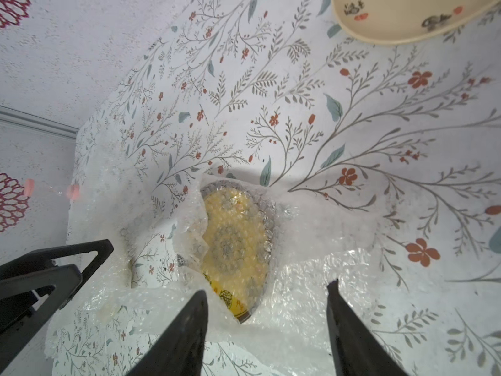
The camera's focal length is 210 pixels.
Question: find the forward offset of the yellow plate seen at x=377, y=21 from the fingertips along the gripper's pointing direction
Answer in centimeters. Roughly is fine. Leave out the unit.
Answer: 17

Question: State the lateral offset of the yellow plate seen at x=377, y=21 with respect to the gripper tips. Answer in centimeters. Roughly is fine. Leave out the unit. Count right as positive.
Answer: 10

